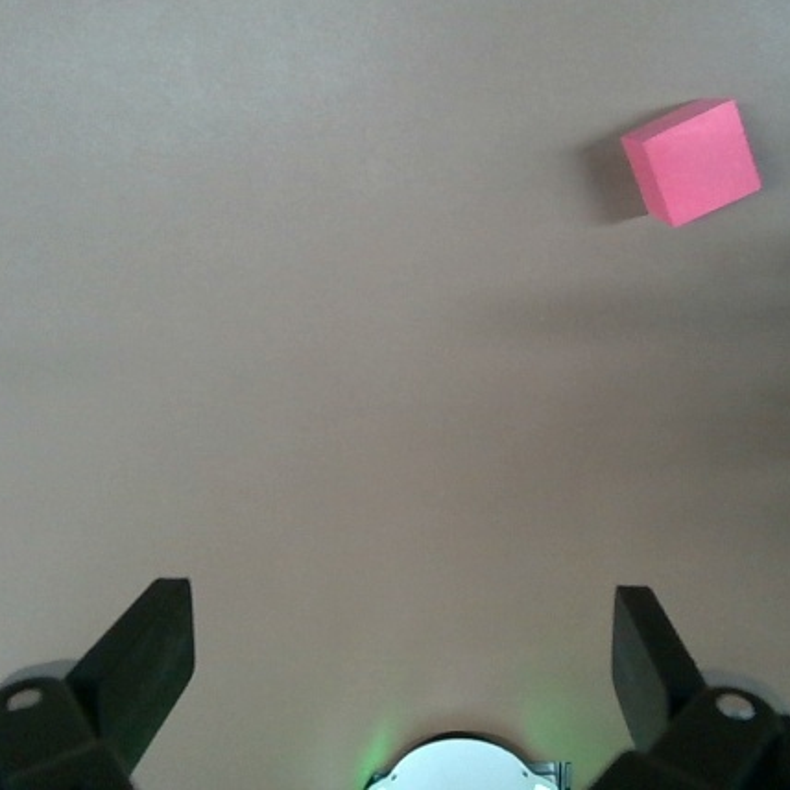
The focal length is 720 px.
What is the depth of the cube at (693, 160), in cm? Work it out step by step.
True size ≈ 7.2 cm
Edges: (637, 183), (747, 139)
Size in pixels = √((747 − 637)² + (183 − 139)²) = 118 px
Depth = focal length × true size ÷ size in pixels = 720 × 7.2 ÷ 118 = 43.9 cm
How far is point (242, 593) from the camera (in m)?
0.625
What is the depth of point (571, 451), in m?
0.576
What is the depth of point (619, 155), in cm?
49.8
